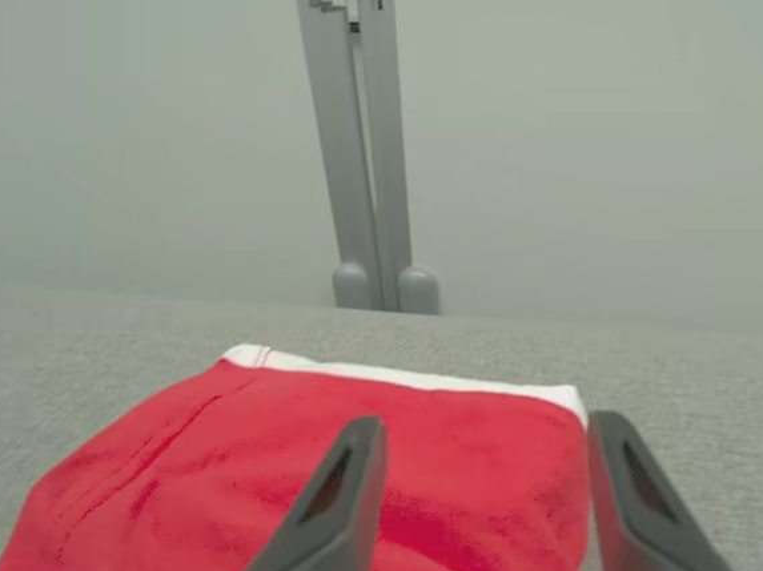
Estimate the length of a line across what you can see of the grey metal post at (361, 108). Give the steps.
Actual span ≈ 7.7 cm
Edges: (315, 114), (400, 103)
Apparent span = √((400 - 315)² + (114 - 103)²) = 86 px
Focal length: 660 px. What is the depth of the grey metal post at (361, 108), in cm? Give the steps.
Depth = focal length × actual span / apparent span = 660 × 7.7 / 86 = 59.1 cm
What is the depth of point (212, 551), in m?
0.173
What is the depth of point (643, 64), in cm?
50.2
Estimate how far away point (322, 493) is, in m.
0.093
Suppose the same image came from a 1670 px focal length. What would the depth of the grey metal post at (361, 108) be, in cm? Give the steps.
Depth = focal length × actual span / apparent span = 1670 × 7.7 / 86 = 149.5 cm
